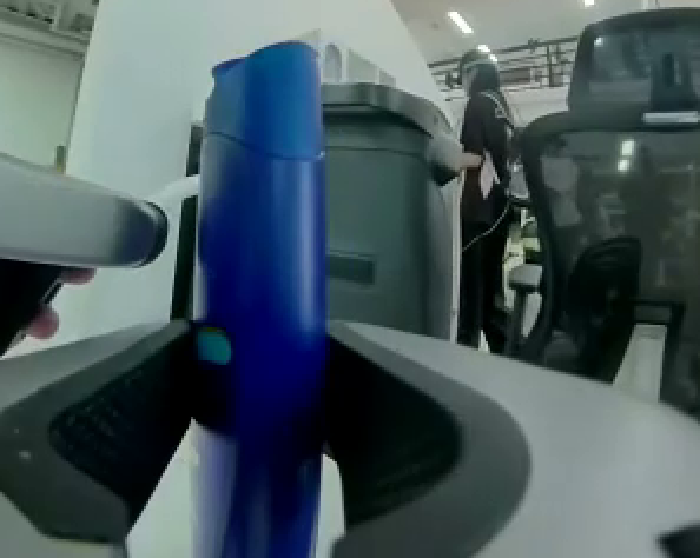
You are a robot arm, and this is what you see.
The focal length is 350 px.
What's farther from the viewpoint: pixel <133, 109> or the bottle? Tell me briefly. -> pixel <133, 109>
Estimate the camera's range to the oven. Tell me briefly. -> There isn't an oven in this view.
